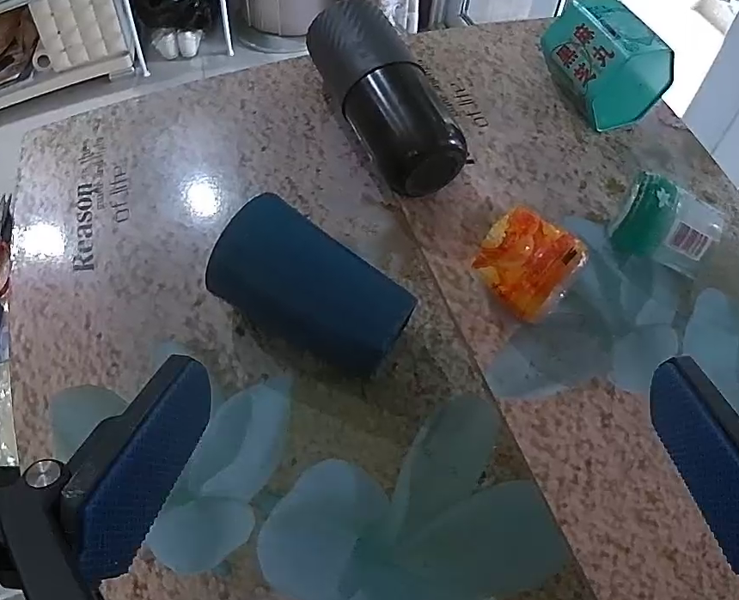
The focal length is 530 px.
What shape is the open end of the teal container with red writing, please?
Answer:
Its open end is hexagonal.
Guess how far the black cylinder @ [384, 110] is from the lens.
Answer:
Roughly 36.5 cm.
Could you estimate how much farther the spot at pixel [98, 228] is from the camera than the spot at pixel [158, 451]?
Answer:
Roughly 29.1 cm.
the depth at the granite table @ [191, 154]?
Answer:
Roughly 42.4 cm.
In terms of distance to the camera, which is greater: the dark blue cup @ [307, 293] or the teal hexagonal tin @ [609, 61]?
Answer:
The teal hexagonal tin.
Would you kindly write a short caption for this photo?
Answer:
A robot gripper reaches over a speckled, flower-patterned table scattered with containers and a small orange package.
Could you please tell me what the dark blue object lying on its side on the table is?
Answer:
It appears to be a plain, tapered cup.
